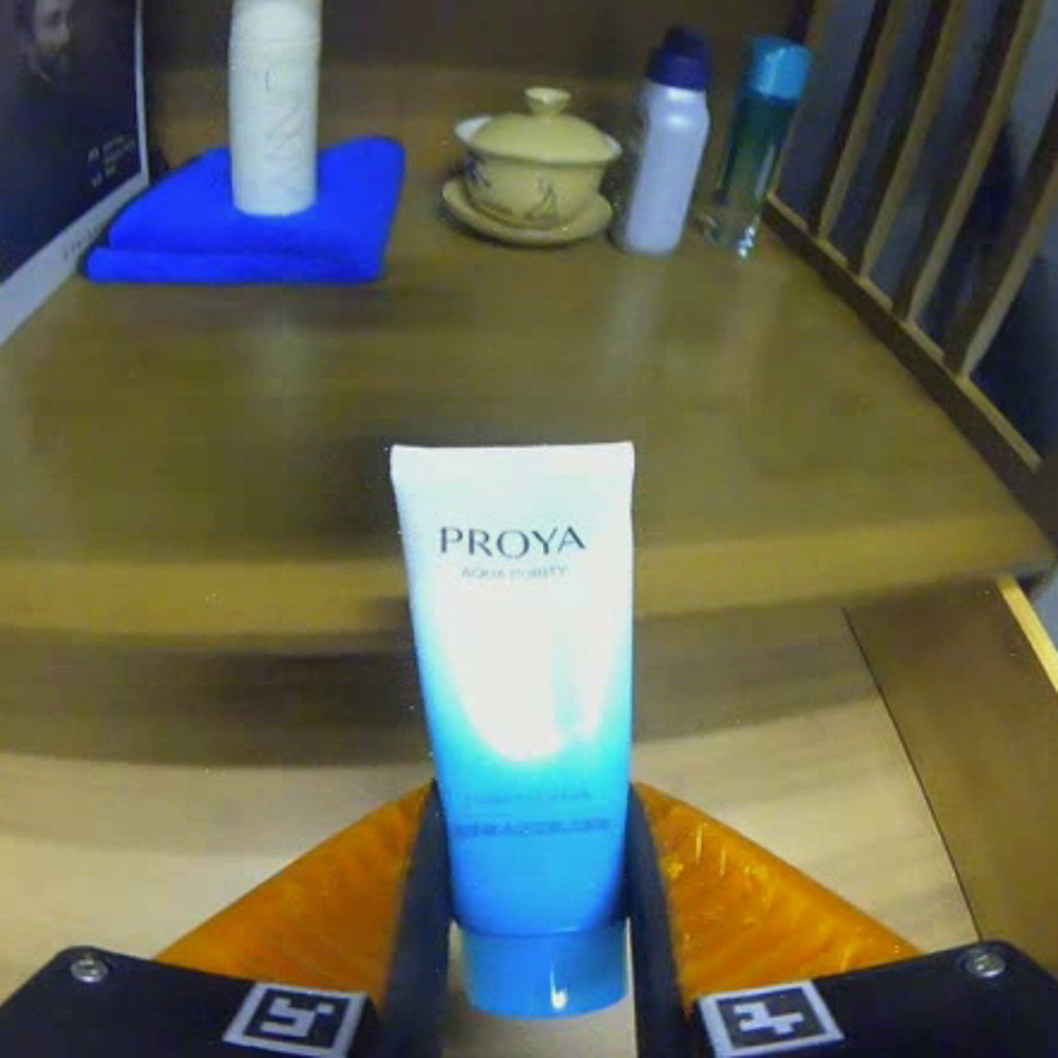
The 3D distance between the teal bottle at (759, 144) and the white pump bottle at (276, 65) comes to 24.6 centimeters.
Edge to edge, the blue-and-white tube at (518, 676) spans 3.4 centimeters.
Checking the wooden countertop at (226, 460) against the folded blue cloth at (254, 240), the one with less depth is the wooden countertop.
